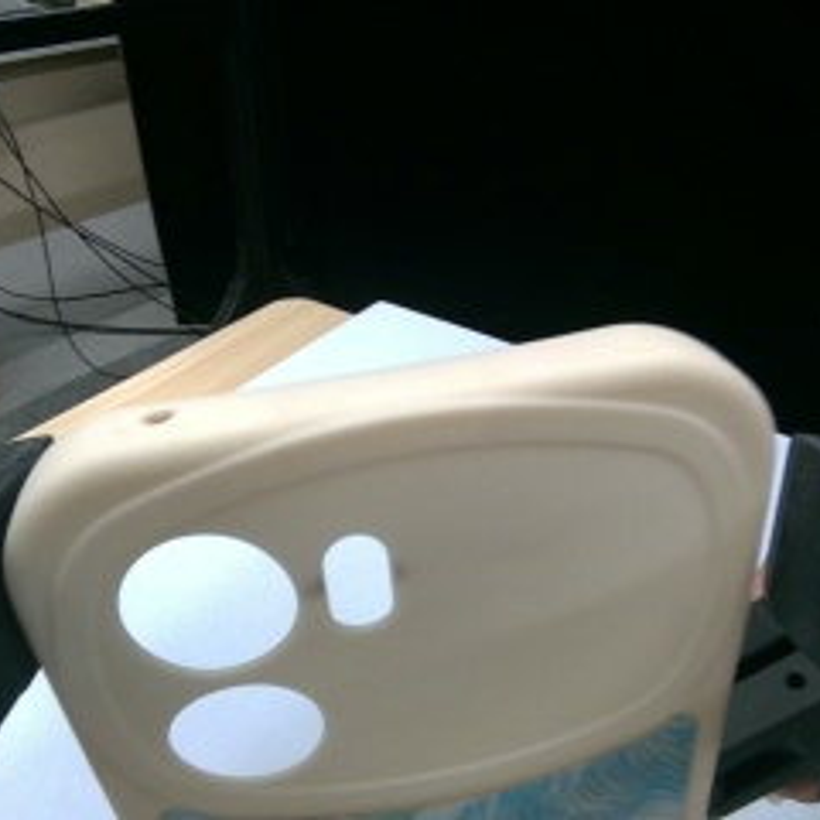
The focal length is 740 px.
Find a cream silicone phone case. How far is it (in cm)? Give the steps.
Pixel: (360, 521)
Endpoints: (8, 572), (749, 572)
Apparent span = 749 - 8 = 741 px
True span ≈ 8.1 cm
Depth = focal length * true span / apparent span = 740 * 8.1 / 741 = 8.1 cm
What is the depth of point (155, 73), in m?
1.234
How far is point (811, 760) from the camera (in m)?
0.140
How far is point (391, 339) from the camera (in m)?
0.513
